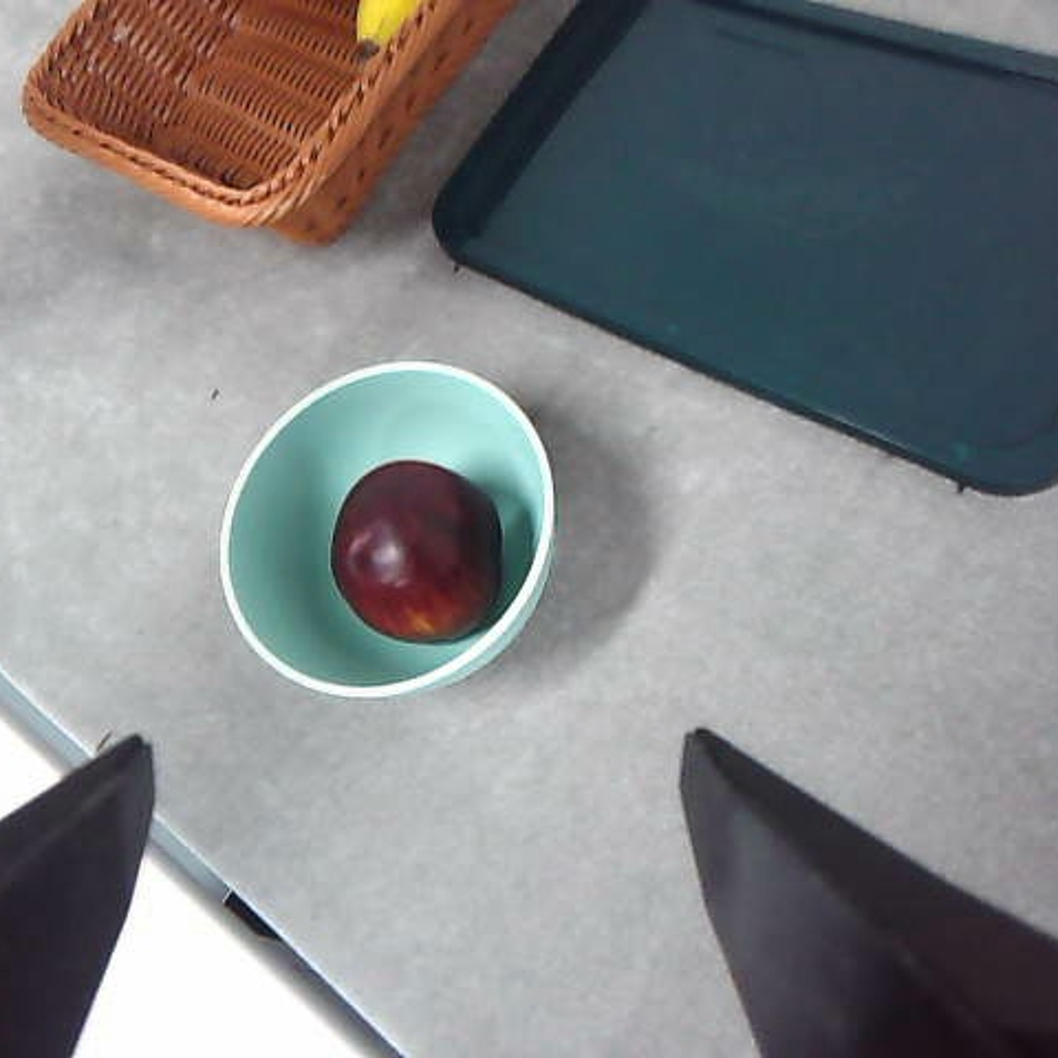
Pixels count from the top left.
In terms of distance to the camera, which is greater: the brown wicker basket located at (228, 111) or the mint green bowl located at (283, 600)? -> The brown wicker basket.
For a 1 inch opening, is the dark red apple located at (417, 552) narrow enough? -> Nope.
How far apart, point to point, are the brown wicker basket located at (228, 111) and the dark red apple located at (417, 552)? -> ~11.9 inches.
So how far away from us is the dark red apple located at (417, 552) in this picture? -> ~12.8 inches.
